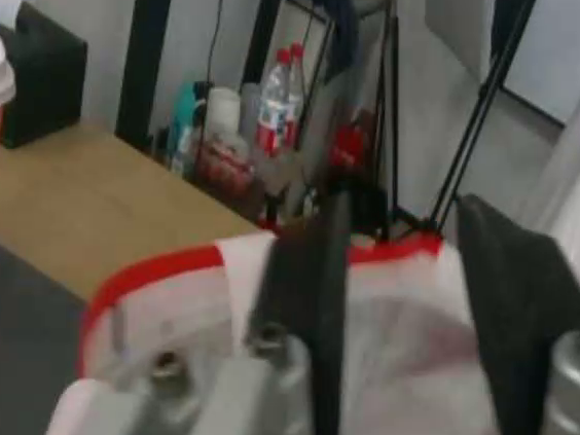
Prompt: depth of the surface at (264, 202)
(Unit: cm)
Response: 107.6

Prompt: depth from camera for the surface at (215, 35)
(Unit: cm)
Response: 117.6

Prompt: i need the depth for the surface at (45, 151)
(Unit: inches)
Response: 28.5

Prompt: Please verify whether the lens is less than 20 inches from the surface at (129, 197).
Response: no

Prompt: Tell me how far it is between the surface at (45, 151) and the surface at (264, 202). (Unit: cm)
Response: 44.8

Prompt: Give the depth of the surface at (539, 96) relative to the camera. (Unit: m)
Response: 2.170

